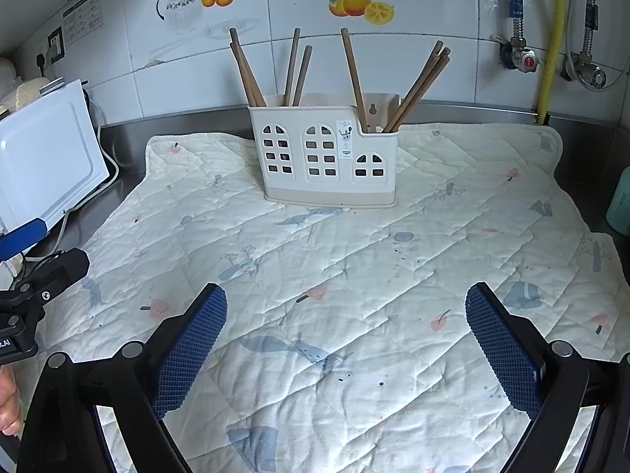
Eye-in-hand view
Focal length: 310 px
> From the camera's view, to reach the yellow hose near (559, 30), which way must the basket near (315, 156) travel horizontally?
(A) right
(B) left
(A)
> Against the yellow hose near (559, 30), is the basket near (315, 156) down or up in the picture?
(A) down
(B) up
(A)
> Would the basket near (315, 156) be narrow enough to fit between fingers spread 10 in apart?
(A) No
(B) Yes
(B)
